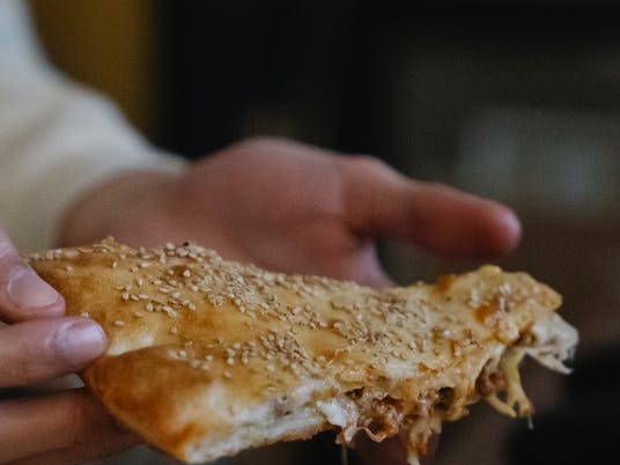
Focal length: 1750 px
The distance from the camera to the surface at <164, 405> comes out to 44.8 cm.
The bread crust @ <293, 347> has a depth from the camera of 48.6 cm.
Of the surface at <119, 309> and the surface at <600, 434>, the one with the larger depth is the surface at <600, 434>.
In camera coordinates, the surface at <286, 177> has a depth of 60.8 cm.
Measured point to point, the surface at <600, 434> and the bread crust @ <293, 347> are 19.2 cm apart.
